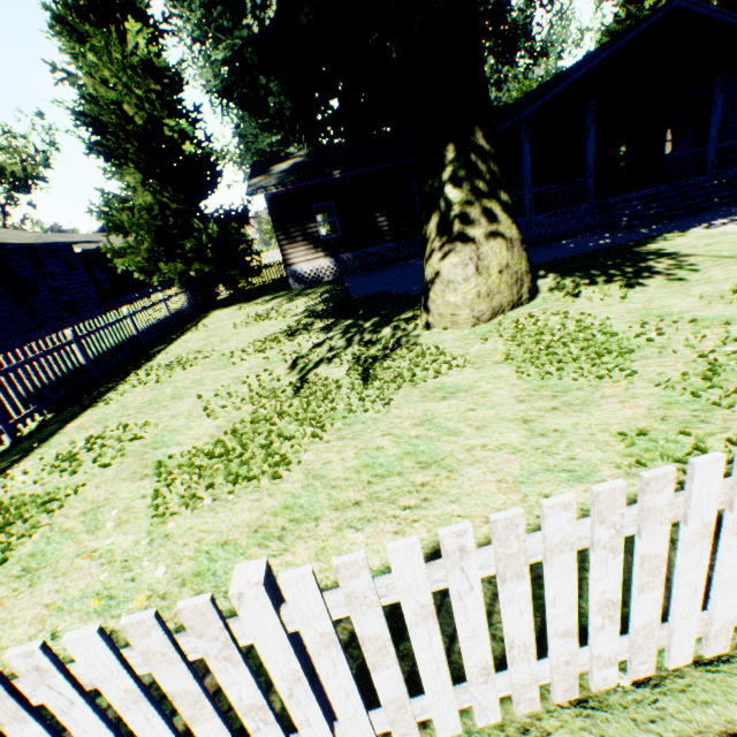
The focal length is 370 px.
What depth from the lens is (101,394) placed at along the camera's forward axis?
335 inches

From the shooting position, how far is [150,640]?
4.25 ft

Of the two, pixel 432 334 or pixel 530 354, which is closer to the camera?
pixel 530 354

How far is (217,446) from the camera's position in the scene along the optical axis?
16.4ft

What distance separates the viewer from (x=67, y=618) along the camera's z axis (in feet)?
9.65

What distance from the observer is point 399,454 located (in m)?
3.98

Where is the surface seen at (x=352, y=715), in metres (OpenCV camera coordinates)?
(-0.07, 1.50, 1.60)

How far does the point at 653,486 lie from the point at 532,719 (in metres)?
1.32

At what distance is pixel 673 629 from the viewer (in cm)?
169

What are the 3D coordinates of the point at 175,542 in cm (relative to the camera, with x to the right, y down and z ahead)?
(-182, 164, 347)

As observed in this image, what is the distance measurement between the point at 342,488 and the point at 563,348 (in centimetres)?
386

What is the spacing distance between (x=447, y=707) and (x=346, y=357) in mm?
5924

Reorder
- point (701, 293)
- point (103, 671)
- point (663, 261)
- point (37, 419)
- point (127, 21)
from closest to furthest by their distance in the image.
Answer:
point (103, 671)
point (701, 293)
point (37, 419)
point (663, 261)
point (127, 21)

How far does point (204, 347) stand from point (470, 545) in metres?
11.0

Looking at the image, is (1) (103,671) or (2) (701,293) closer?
(1) (103,671)

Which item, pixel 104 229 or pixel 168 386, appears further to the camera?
pixel 104 229

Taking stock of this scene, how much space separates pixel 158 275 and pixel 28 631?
53.7ft

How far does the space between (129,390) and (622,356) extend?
9536mm

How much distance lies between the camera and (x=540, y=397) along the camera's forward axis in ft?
14.4

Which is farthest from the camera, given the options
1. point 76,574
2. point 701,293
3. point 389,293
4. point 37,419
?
point 389,293

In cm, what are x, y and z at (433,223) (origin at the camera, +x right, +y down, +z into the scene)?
(134, -298, 761)

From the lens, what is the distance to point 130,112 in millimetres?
13852

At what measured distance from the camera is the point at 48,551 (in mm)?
3775
